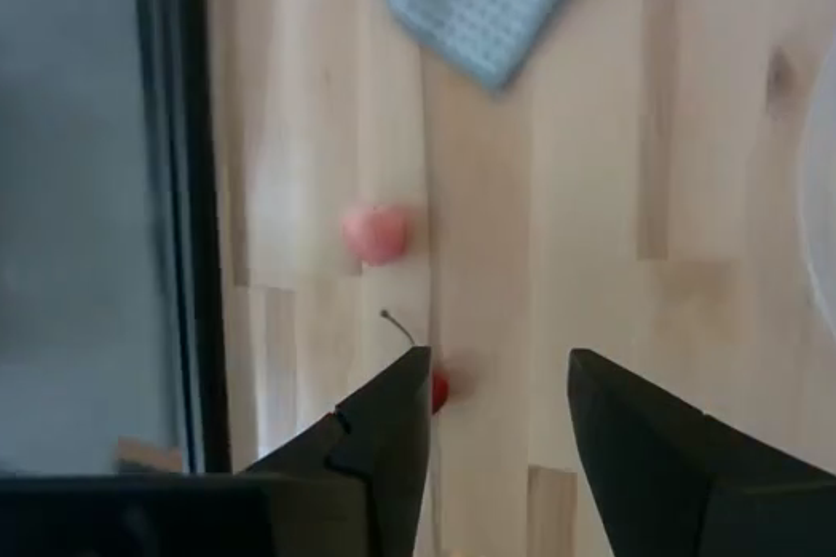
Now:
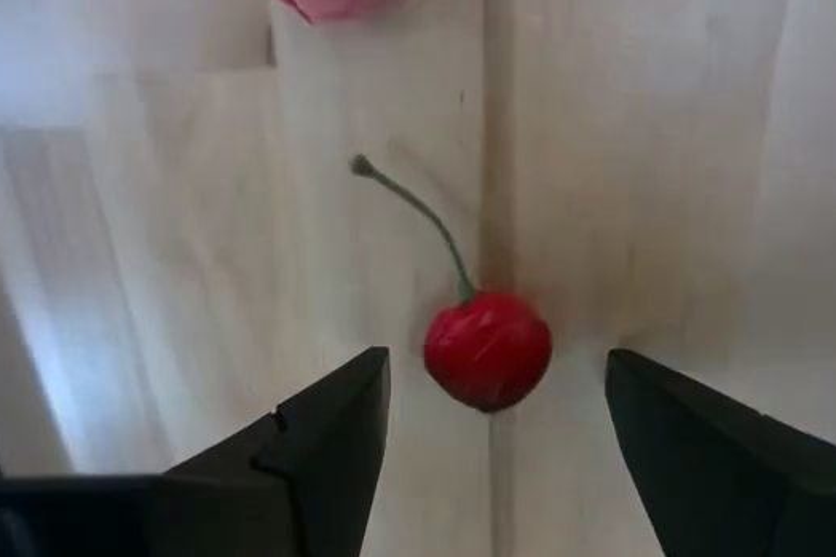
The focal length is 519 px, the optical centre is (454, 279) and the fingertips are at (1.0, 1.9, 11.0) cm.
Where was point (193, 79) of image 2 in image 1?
[333, 279]
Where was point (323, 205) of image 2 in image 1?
[370, 331]
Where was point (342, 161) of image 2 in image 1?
[378, 313]
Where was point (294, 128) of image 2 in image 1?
[364, 299]
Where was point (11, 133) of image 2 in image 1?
[269, 288]
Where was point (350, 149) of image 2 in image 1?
[381, 307]
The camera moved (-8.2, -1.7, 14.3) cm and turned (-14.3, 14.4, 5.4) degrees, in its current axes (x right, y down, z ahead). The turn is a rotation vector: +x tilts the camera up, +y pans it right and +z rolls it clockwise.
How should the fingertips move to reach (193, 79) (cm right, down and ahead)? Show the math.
Same point in image 1: (333, 279)
Lens distortion: small
With the camera's turn undone = (333, 279) rotated by (14.3, -14.4, -5.4) degrees = (171, 159)
Shift in y = 159 - 79 = 80 px
Pixels from centre = 159 - 279 = -120 px
Depth = (focal length * move down - pixels from centre * move ahead) / shift = (519 * (-1.7) - (-120) * 14.3) / 80 = (-882.3 - (-1716)) / 80 = 833.7 / 80 = 10.4 cm
Right of the camera = (x - centre x) * depth / focal length = (193 - 454) * 10.4 / 519 = -5.2 cm
Down from the camera = (y - centre y) * depth / focal length = (79 - 279) * 10.4 / 519 = -4.0 cm
From the fingertips = (right, down, depth) - fingertips = (-5.2, -4.0, 10.4) - (1.0, 1.9, 11.0) = (-6.2, -5.9, -0.6) cm
Between the fingers? no
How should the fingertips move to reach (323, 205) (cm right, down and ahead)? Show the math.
Same point in image 1: (370, 331)
Lens distortion: small
With the camera's turn undone = (370, 331) rotated by (14.3, -14.4, -5.4) degrees = (226, 214)
Shift in x = 226 - 323 = -97 px
Pixels from centre = 226 - 454 = -228 px
Depth = (focal length * move right - pixels from centre * move ahead) / shift = (519 * (-8.2) - (-228) * 14.3) / (-97) = (-4255.8 - (-3260.4)) / (-97) = -995.4 / (-97) = 10.3 cm
Right of the camera = (x - centre x) * depth / focal length = (323 - 454) * 10.3 / 519 = -2.6 cm
Down from the camera = (y - centre y) * depth / focal length = (205 - 279) * 10.3 / 519 = -1.5 cm
From the fingertips = (right, down, depth) - fingertips = (-2.6, -1.5, 10.3) - (1.0, 1.9, 11.0) = (-3.6, -3.4, -0.7) cm
Between the fingers? no
